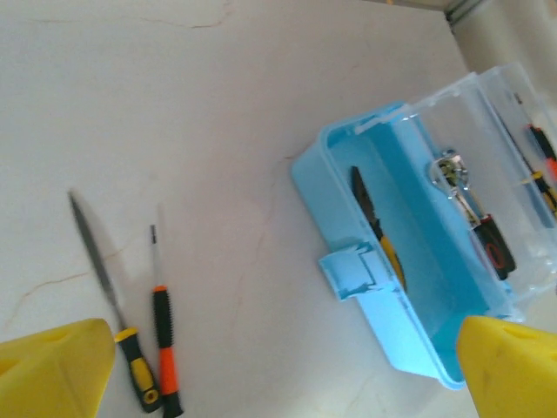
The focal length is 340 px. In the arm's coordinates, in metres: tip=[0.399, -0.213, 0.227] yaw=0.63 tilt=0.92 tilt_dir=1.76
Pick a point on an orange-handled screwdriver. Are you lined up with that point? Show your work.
Orange-handled screwdriver: pixel (163, 348)
Going straight down, the gripper lands at: (159, 336)
Offset right in the image ≈ 0.004 m
Offset up in the image ≈ -0.009 m
Image right, in the arm's axes = (cos(yaw), sin(yaw)) = (cos(0.63), sin(0.63)) = (0.808, 0.589)
Image up, in the arm's axes = (-sin(yaw), cos(yaw)) = (-0.589, 0.808)
Move = offset right × image right + offset up × image up = 0.004 × (0.808, 0.589) + (-0.009) × (-0.589, 0.808) = (0.009, -0.005) m
Target = tip + move = (0.399, -0.213) + (0.009, -0.005) = (0.408, -0.218) m
Distance to move = √(0.009² + (-0.005)²) = 0.010 m
Lined up (within 0.02 m)? 0.010 < 0.02, so yes
